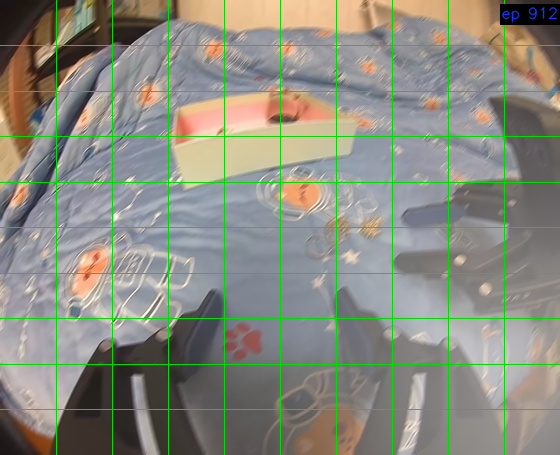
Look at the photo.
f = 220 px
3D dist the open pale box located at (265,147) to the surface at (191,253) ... 4.8 in
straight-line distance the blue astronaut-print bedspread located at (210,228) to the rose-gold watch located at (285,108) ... 10.1 in
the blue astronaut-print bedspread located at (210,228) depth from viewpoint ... 6.2 in
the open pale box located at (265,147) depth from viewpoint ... 7.7 in
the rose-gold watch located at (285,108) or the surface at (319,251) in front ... the surface at (319,251)
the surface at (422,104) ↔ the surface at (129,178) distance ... 27.1 in
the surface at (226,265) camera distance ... 5.3 in
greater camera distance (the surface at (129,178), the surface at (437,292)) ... the surface at (129,178)
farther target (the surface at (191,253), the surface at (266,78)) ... the surface at (266,78)
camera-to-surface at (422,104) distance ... 16.4 in
